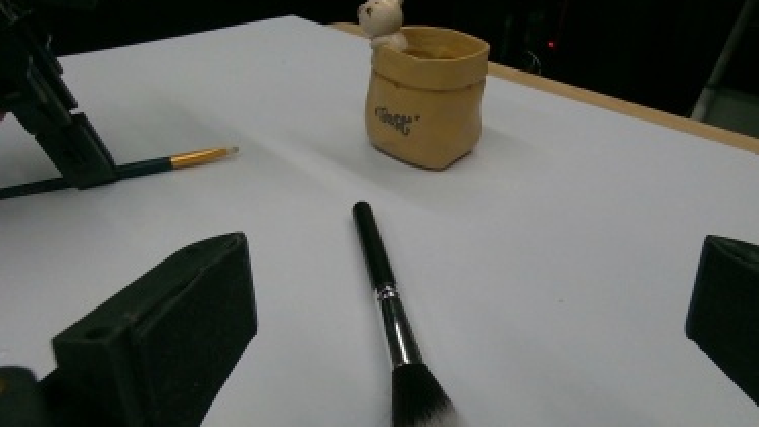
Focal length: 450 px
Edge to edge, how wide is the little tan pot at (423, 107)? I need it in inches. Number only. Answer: 3
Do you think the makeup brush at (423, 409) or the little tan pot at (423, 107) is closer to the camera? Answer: makeup brush
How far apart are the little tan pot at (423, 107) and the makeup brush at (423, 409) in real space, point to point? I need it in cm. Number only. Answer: 19
